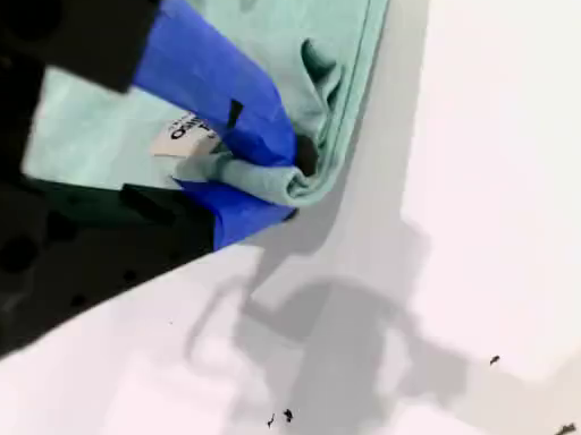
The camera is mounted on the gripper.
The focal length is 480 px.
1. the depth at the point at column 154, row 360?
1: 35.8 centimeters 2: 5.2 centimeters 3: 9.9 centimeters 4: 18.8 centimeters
4: 18.8 centimeters
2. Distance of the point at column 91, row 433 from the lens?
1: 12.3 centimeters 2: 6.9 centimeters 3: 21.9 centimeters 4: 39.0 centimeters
3: 21.9 centimeters
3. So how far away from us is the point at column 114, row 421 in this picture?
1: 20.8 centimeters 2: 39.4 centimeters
1: 20.8 centimeters
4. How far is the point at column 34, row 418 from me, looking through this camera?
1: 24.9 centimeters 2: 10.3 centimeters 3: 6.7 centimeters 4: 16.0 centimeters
1: 24.9 centimeters
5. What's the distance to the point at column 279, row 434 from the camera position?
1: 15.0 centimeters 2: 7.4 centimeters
1: 15.0 centimeters
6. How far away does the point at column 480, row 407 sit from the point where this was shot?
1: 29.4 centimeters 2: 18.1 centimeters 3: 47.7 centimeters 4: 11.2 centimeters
4: 11.2 centimeters
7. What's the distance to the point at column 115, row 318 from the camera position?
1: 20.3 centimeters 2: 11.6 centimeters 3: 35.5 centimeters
1: 20.3 centimeters
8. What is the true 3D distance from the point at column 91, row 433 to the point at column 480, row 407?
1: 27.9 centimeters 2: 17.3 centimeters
2: 17.3 centimeters
